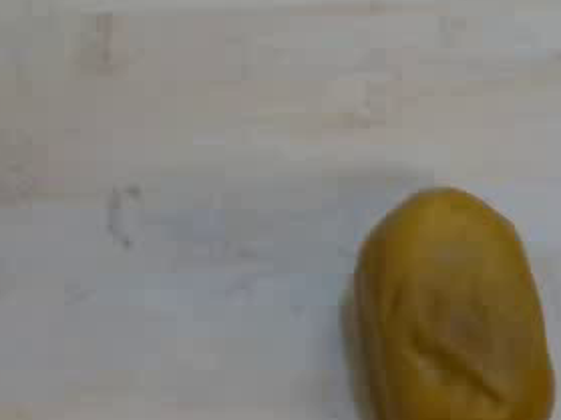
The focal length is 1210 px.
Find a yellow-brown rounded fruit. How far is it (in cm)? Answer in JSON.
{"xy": [445, 288], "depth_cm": 34.7}
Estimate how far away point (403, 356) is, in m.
0.345
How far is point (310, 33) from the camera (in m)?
0.445
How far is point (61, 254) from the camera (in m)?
0.426
